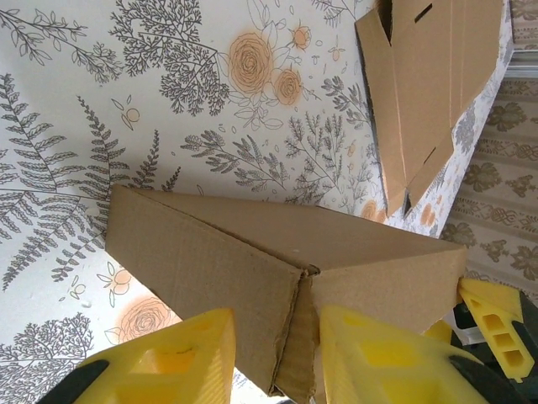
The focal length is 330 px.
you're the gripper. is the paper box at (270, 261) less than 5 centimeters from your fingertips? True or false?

true

